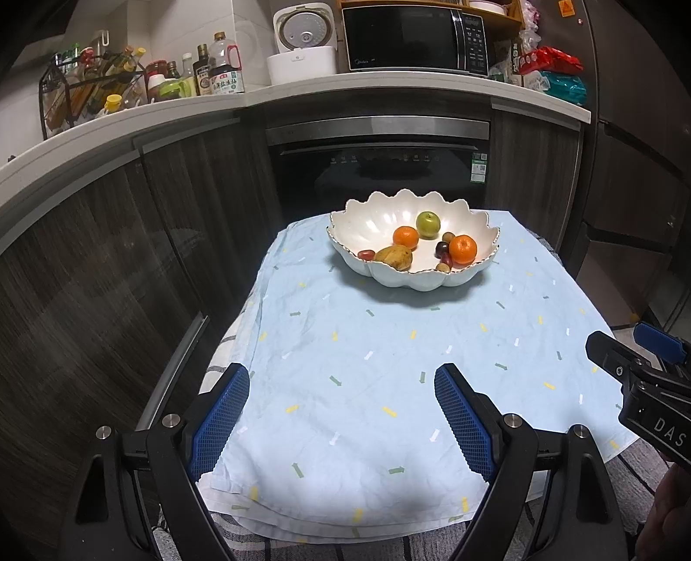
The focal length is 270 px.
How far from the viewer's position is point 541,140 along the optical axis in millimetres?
514

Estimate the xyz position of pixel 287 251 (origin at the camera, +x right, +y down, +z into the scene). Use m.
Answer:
(-0.109, -0.055, 0.491)

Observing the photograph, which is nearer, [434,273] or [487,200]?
[434,273]

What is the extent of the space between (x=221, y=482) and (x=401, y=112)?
2.460ft

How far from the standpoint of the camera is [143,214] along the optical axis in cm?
30.4

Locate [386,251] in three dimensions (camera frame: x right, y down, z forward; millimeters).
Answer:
(61, -44, 395)

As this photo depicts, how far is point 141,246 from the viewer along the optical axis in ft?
1.004

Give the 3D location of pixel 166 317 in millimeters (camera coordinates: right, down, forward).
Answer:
(-292, 58, 366)

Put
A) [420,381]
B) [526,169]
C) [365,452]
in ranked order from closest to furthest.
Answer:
[365,452] < [420,381] < [526,169]

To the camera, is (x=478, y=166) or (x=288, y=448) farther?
(x=478, y=166)

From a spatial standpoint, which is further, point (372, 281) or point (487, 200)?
point (487, 200)

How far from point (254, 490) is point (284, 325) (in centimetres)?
21.4

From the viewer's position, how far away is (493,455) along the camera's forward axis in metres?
0.056

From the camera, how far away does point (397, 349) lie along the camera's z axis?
302mm

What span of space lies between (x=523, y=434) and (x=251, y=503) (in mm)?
231

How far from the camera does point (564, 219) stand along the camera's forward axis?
0.637 meters

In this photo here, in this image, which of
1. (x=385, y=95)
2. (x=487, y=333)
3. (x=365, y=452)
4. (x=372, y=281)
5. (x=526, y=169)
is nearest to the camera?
(x=365, y=452)

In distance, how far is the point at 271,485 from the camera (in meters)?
0.182

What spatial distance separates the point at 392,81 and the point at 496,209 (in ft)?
1.483

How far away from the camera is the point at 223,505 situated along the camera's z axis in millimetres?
160

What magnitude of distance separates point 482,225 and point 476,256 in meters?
0.072

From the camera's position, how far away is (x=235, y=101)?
1.606 ft

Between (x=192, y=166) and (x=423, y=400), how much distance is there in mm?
523
